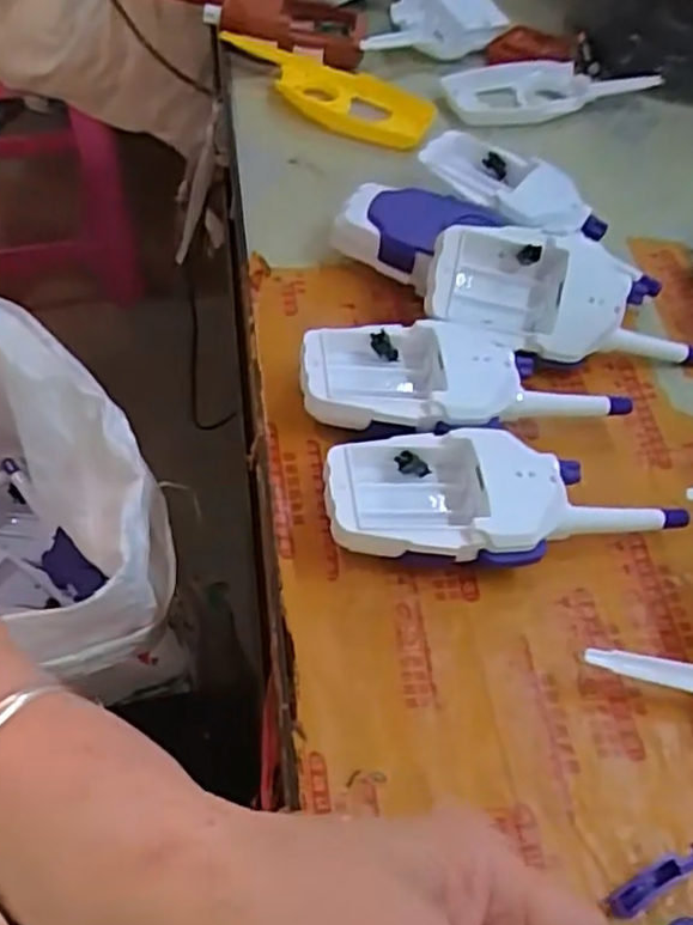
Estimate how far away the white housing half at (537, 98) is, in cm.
60.8
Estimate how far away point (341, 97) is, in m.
0.575
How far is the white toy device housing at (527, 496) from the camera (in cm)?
37.8
